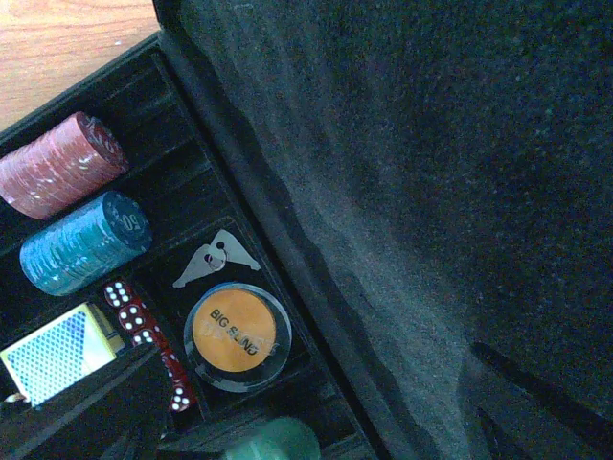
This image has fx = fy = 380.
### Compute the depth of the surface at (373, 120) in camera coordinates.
About 9.4cm.

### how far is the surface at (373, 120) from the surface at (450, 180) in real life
About 2.6cm.

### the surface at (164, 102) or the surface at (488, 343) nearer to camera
The surface at (488, 343).

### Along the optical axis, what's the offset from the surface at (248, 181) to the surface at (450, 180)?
About -10.7cm.

